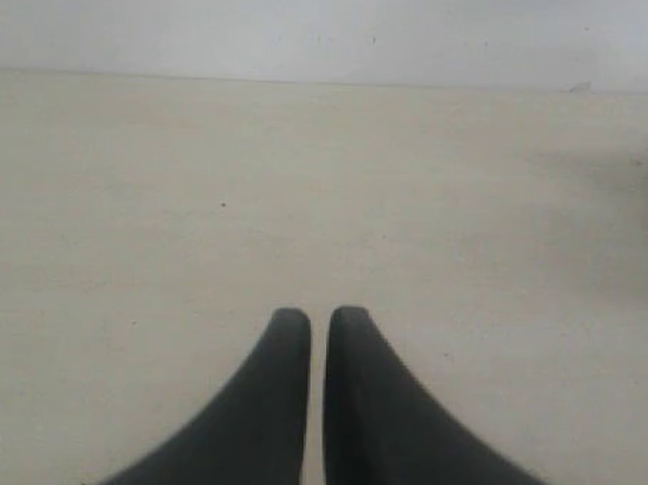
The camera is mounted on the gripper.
Question: how far away is the point at (x=341, y=296) from the camera in this shot
Report lengths in cm.
Answer: 42.8 centimeters

Question: The point at (x=197, y=13) — depth? Report lengths in cm.
Answer: 63.5 centimeters

Question: Check whether the distance from the camera to the point at (x=230, y=228) is below 110 centimeters.
Answer: Yes

Question: Work out how far the point at (x=403, y=73) is from the camera's viewpoint. Report lengths in cm.
Answer: 69.0 centimeters

